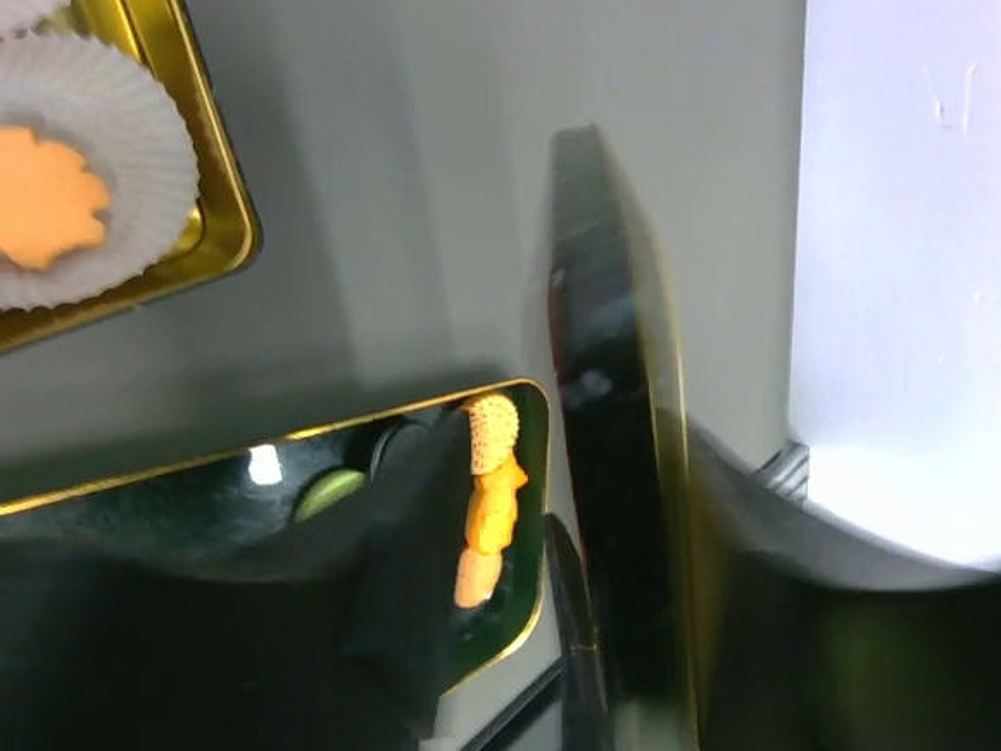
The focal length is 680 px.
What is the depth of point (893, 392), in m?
0.739
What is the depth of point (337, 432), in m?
0.330
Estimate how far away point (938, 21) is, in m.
0.602
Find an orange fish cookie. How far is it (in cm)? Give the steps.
Pixel: (52, 199)
Opposite edges: (55, 142), (55, 259)
Apparent span = 259 - 142 = 117 px
Physical span ~ 3.7 cm
Distance = focal length * physical span / apparent span = 680 * 3.7 / 117 = 21.5 cm
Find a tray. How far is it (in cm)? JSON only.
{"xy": [128, 4], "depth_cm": 21.9}
